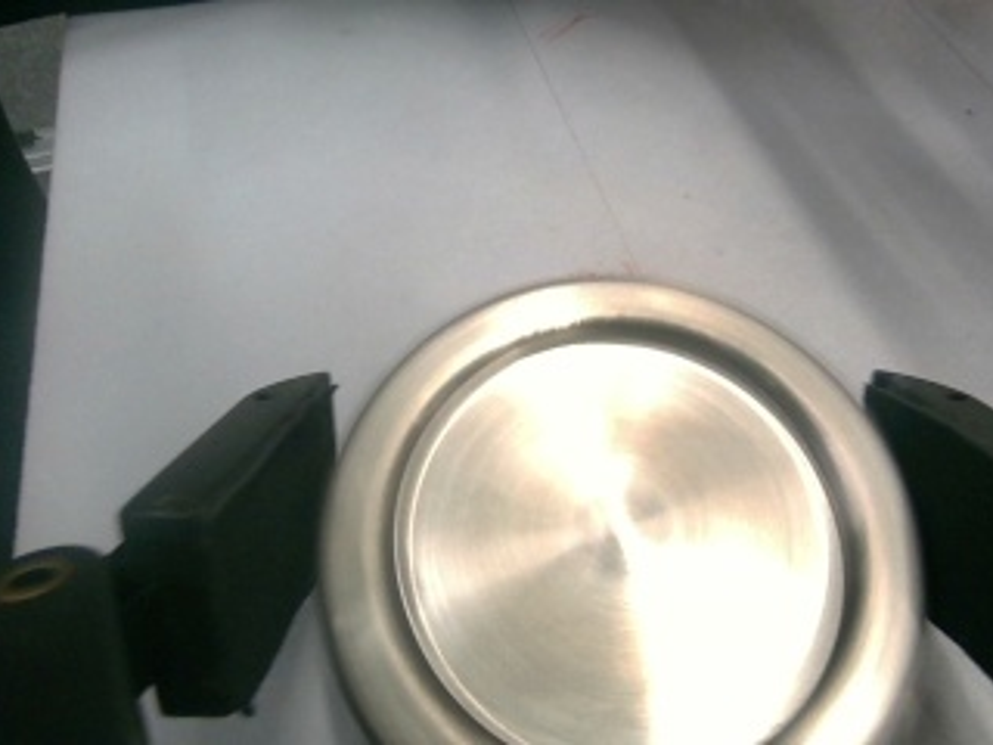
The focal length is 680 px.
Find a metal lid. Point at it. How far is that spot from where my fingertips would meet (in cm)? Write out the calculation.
Where the fingertips would meet: pixel (589, 411), depth ≈ 11.2 cm
Metal lid: pixel (622, 563), depth ≈ 7.1 cm
Ahead = object depth − fingertip depth = 7.1 − 11.2 = -4.1 cm
Right of the fingertips ≈ 0.0 cm
Down from the fingertips ≈ 1.4 cm
Total distance = √(ahead² + right² + down²) = √((-4.1)² + 0.0² + 1.4²) = 4.3 cm
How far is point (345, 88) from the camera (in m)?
0.150
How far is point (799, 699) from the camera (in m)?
0.063
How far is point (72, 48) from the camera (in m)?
0.158
